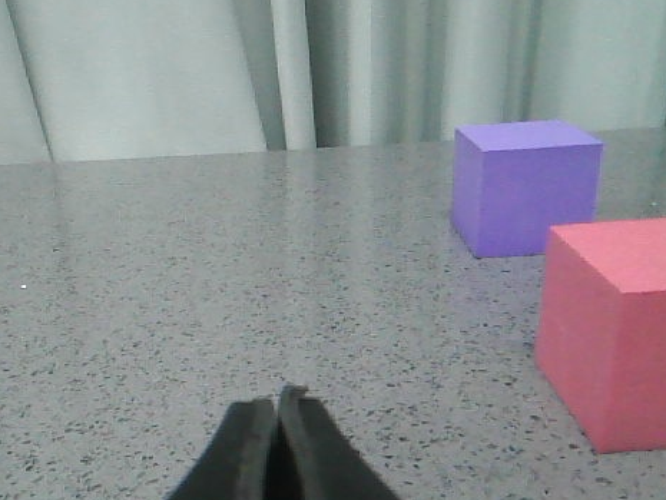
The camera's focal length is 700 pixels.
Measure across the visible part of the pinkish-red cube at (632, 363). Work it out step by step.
Real span ≈ 8.1 cm
Endpoints: (632, 221), (632, 449)
Span in the image = 449 - 221 = 228 px
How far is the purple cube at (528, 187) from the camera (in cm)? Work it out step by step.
Real span ≈ 7.5 cm
Endpoints: (455, 191), (596, 185)
Span in the image = √((596 - 455)² + (191 - 185)²) = 141 px
Distance from the camera = focal length × real span / span in the image = 700 × 7.5 / 141 = 37.2 cm
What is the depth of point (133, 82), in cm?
61.3
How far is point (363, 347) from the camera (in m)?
0.304
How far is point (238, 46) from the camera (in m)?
0.605
